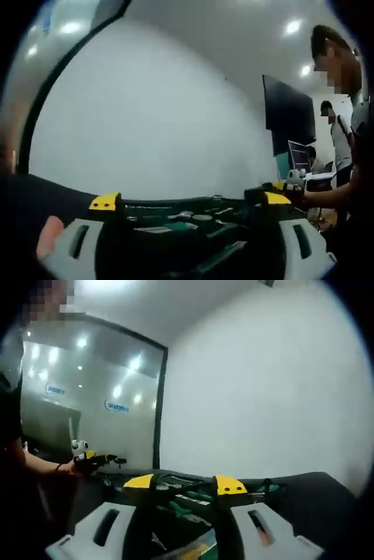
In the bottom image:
Input: Tell me the distance from the viewpoint to pixel (234, 466).
(a) 595 millimetres (b) 409 millimetres
Output: (a)
Input: Tell me the distance from the viewpoint to pixel (261, 461).
(a) 801 millimetres (b) 493 millimetres
Output: (b)
Input: Tell me the distance from the viewpoint to pixel (155, 471).
(a) 528 millimetres (b) 859 millimetres
Output: (b)
Input: Tell me the distance from the viewpoint to pixel (215, 441).
(a) 338 millimetres (b) 3294 millimetres (c) 722 millimetres (d) 1542 millimetres
Output: (c)
Input: Tell me the distance from the viewpoint to pixel (105, 476).
(a) 175 millimetres (b) 354 millimetres (c) 718 millimetres
Output: (b)
Input: Tell me the distance from the viewpoint to pixel (151, 376).
(a) 2420 millimetres (b) 1303 millimetres
Output: (b)
Input: need distance pixel (105, 476) to pixel (261, 461)
(a) 2489 millimetres (b) 687 millimetres (c) 1307 millimetres
Output: (b)
